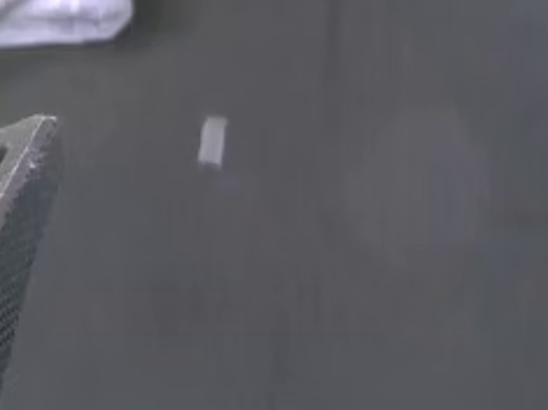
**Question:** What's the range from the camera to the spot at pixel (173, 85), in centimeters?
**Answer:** Roughly 47.0 cm from the viewpoint.

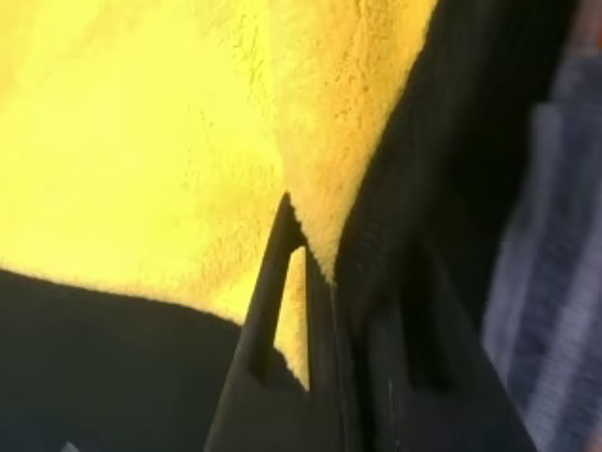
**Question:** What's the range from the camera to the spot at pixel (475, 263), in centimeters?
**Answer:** Roughly 16.6 cm from the viewpoint.

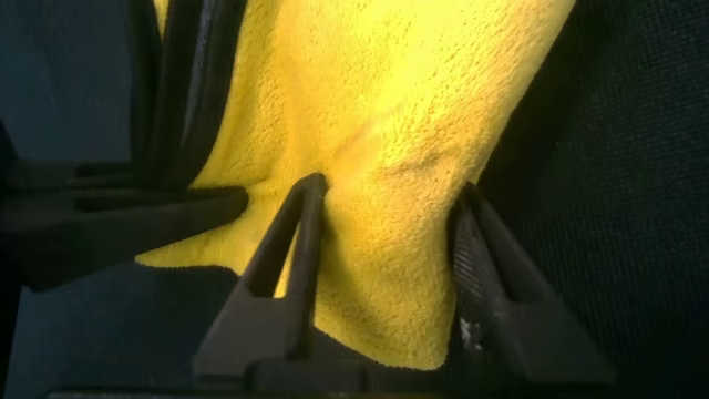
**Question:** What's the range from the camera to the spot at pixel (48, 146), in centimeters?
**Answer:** Roughly 24.0 cm from the viewpoint.

